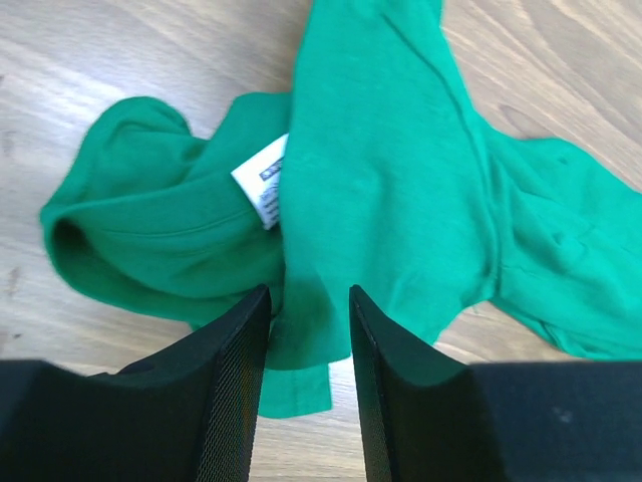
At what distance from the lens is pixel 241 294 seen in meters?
0.175

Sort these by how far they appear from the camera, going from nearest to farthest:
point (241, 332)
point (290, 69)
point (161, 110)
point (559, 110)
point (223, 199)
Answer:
1. point (241, 332)
2. point (223, 199)
3. point (161, 110)
4. point (290, 69)
5. point (559, 110)

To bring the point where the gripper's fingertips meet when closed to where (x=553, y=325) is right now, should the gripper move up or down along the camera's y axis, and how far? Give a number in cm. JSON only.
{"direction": "down", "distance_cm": 3.8}

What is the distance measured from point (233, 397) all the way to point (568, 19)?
0.323m

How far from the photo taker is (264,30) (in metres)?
0.197

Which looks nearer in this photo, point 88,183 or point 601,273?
point 88,183

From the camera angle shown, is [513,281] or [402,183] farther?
[513,281]

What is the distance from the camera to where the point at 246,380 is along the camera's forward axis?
0.345 feet

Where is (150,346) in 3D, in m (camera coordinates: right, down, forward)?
(-0.088, 0.051, 0.199)

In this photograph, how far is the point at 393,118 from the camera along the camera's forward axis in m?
0.182

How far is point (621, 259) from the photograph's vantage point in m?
0.272

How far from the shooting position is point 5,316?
6.87 inches

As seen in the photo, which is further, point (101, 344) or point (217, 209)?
point (101, 344)

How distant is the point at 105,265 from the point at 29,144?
6.3 centimetres

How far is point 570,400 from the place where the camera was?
32 mm

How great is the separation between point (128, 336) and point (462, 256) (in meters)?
0.179

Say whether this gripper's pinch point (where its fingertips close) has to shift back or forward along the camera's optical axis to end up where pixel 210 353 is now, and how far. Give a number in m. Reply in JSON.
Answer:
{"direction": "back", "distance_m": 0.066}

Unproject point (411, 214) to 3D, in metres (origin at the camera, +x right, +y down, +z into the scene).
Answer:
(0.043, -0.016, 0.192)

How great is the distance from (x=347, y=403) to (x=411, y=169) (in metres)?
0.151

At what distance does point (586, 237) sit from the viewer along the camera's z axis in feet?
0.826

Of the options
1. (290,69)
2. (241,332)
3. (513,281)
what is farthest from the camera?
(513,281)

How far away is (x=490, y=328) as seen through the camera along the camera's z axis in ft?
0.932

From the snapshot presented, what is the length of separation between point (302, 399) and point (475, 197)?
0.495 ft

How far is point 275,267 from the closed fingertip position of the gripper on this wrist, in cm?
2.6

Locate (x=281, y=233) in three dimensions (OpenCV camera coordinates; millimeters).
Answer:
(-18, -6, 169)

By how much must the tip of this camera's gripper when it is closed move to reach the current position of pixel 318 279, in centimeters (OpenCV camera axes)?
(0.3, -0.2, 2.2)

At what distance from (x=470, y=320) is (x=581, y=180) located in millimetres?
125
